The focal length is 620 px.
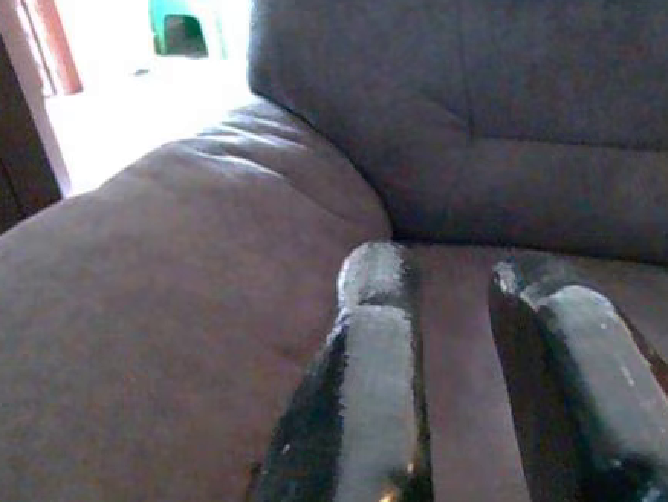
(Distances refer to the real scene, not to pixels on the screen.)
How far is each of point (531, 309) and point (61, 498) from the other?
0.363 meters

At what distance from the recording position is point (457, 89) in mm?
677

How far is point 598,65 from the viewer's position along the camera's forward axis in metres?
0.631

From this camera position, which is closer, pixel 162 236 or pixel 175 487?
pixel 175 487

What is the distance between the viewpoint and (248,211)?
59.0cm

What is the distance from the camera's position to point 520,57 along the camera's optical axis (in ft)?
2.140

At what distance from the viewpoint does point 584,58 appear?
2.081 feet

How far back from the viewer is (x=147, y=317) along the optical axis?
1.502 feet

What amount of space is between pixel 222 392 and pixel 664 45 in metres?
0.546

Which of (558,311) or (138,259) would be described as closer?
(558,311)

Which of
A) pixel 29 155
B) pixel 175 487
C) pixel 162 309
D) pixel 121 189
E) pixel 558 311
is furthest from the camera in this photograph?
pixel 29 155

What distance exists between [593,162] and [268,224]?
1.168ft

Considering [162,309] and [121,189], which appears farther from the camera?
[121,189]

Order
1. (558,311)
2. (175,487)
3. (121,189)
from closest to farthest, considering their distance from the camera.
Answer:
(558,311)
(175,487)
(121,189)

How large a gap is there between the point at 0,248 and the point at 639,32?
2.041ft

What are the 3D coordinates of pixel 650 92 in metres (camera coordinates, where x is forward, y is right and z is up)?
(0.625, 0.330, 0.166)

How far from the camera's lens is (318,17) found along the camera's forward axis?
0.718 m

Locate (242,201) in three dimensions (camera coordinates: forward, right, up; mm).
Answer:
(598, -85, 47)

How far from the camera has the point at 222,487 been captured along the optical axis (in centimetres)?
42.3

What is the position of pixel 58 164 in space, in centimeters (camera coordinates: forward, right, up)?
(123.4, -51.7, 16.3)

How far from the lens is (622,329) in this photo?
0.066 meters

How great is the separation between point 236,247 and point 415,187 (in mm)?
256

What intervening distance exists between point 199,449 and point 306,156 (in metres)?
0.371
